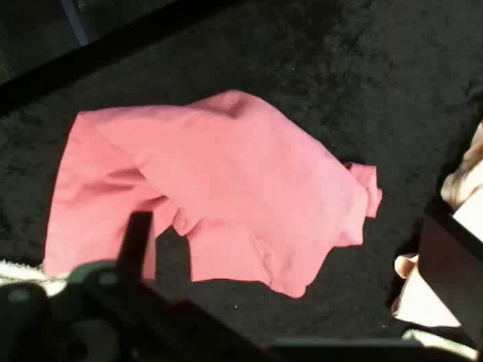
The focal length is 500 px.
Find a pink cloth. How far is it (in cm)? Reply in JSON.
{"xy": [248, 185], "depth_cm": 39.0}
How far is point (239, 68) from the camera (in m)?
0.42
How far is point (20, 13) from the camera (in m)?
1.15
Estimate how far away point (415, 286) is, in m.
0.50
